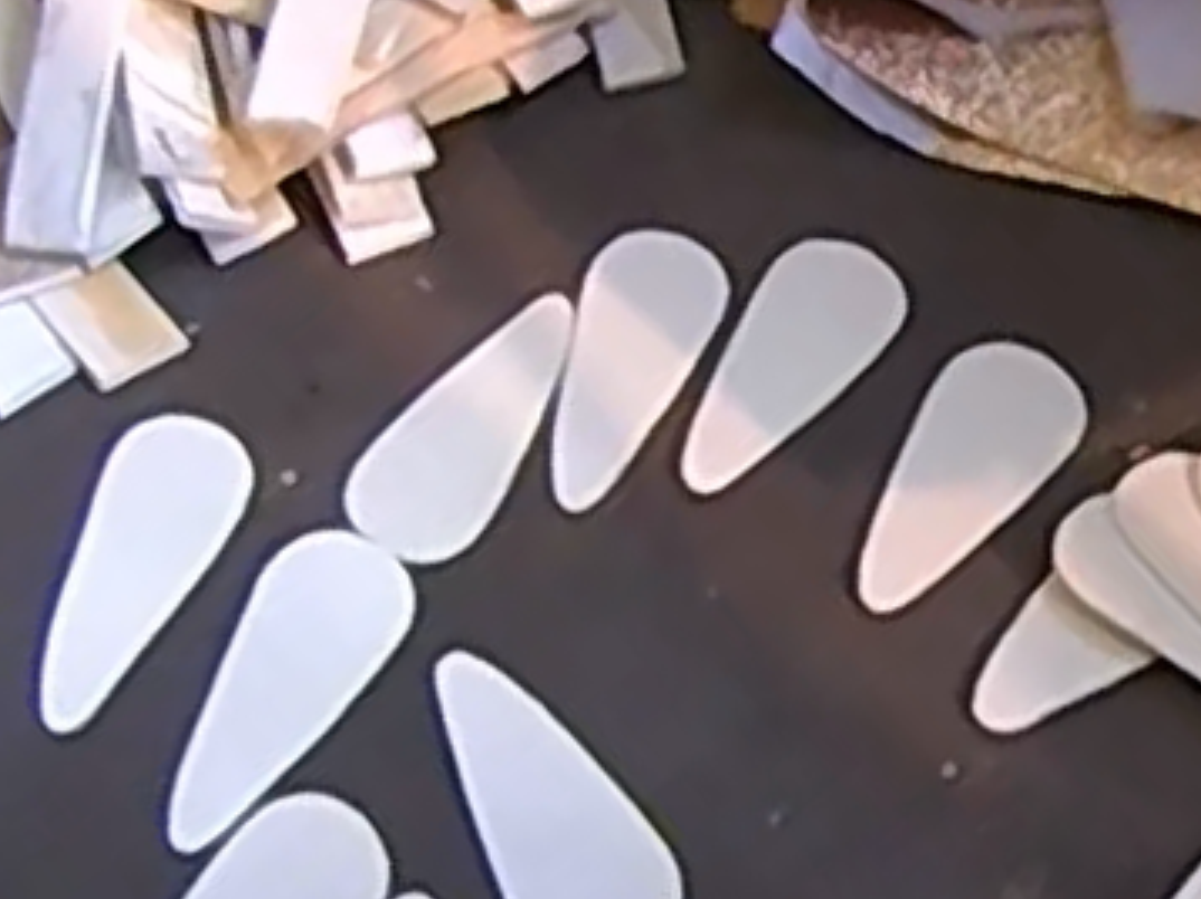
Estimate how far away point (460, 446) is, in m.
0.44
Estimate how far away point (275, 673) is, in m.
0.41
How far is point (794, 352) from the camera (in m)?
0.44
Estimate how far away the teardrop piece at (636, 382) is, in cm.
44.8
